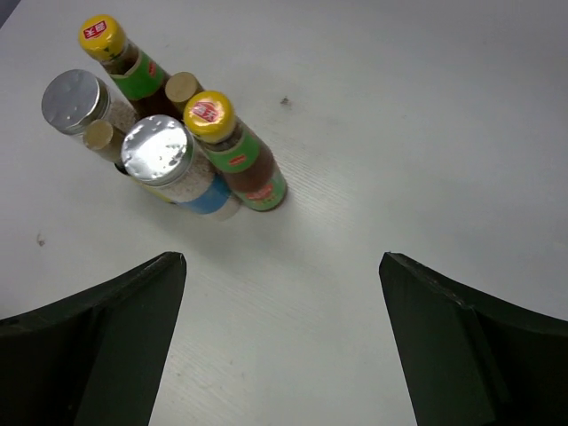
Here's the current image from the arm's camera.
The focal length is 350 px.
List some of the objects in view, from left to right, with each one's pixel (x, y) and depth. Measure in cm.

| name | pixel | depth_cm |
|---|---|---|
| silver-lidded glass jar | [75, 98] | 29.6 |
| yellow-capped sauce bottle | [140, 79] | 29.5 |
| silver-lidded glass jar | [158, 152] | 27.2 |
| yellow-capped sauce bottle | [248, 167] | 28.0 |

